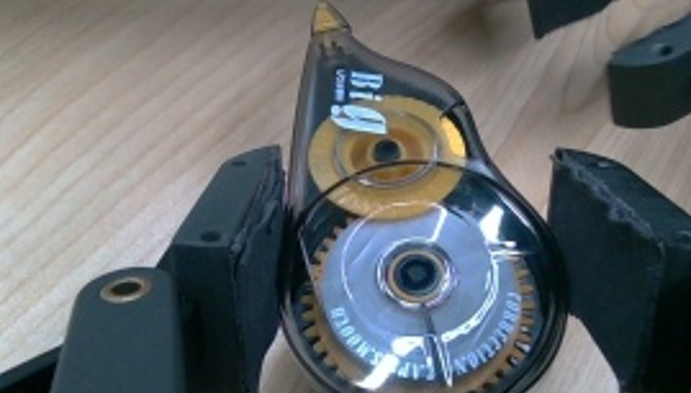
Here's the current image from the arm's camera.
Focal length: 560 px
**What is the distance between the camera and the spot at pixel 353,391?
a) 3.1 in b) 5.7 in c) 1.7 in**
a

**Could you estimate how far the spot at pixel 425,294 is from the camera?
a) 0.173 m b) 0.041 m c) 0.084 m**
c

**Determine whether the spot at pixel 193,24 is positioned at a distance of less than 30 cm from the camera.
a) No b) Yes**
b

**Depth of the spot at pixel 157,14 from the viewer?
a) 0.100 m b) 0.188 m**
b

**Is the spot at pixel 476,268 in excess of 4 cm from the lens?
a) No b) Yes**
b

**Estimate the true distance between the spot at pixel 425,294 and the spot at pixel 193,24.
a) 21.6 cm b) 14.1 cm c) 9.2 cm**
b

